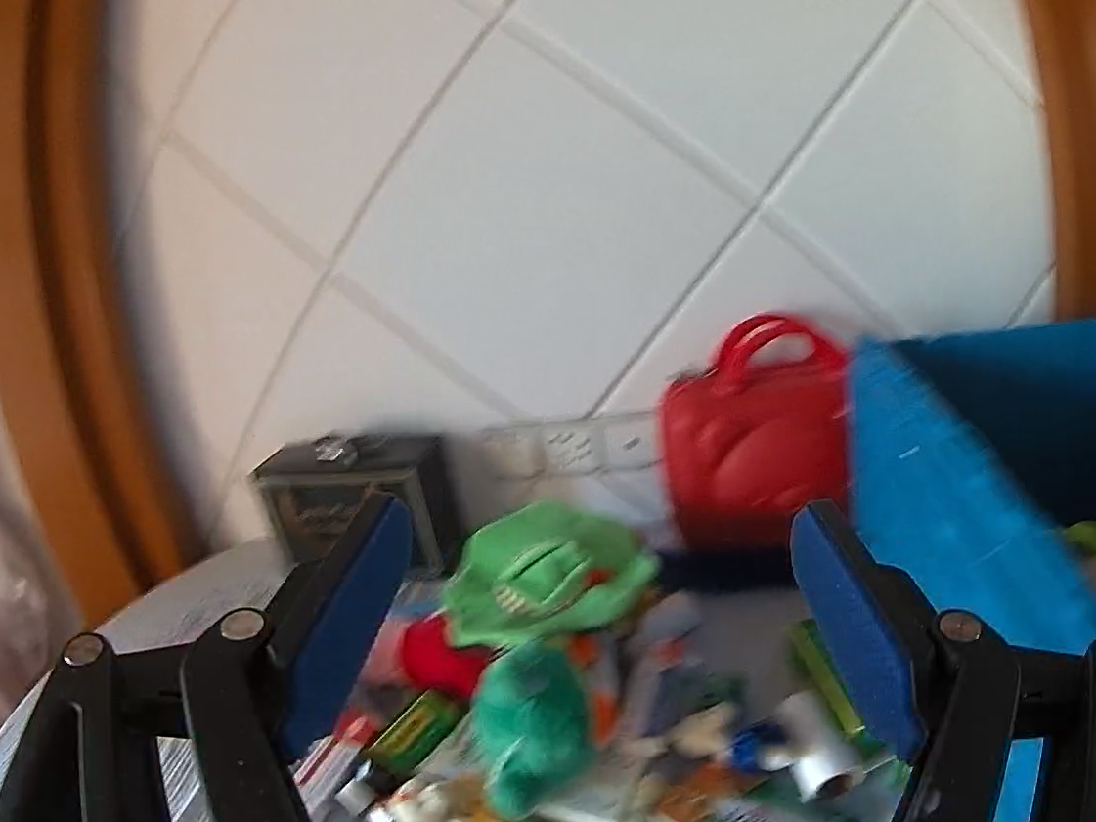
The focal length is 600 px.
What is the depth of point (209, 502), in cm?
91.1
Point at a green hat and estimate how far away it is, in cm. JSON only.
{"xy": [549, 569], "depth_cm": 56.3}
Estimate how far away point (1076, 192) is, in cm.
58.7
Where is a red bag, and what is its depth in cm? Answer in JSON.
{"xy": [750, 437], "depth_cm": 64.6}
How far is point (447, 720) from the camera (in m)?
0.462
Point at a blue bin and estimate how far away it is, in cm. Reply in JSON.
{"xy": [989, 466], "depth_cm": 26.8}
